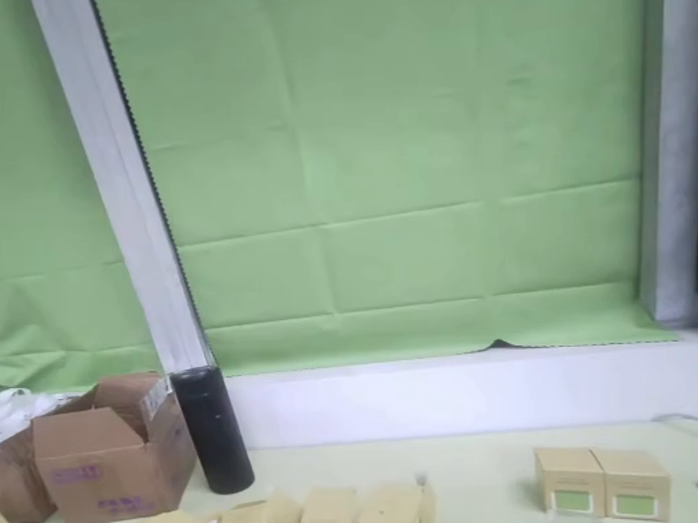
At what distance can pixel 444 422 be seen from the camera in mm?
670

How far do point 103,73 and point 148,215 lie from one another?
25.6 cm

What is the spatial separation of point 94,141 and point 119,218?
14.4 centimetres

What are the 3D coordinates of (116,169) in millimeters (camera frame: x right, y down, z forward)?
(-348, -182, 644)

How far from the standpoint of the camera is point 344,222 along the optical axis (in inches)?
27.21

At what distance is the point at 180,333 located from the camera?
0.668 metres

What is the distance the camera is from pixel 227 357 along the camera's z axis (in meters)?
0.715

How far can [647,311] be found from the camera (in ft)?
2.395

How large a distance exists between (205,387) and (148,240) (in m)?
0.336

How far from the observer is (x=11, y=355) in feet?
2.358

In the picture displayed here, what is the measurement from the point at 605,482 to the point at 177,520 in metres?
0.445

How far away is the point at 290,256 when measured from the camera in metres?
0.687

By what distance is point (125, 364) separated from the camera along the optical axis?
725 millimetres

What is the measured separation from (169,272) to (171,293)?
4.5 centimetres

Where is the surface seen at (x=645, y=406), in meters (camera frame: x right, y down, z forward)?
(0.439, 0.291, 0.667)

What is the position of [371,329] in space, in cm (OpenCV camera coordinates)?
(3.8, 15.4, 72.6)

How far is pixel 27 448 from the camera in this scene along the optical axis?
0.442 m
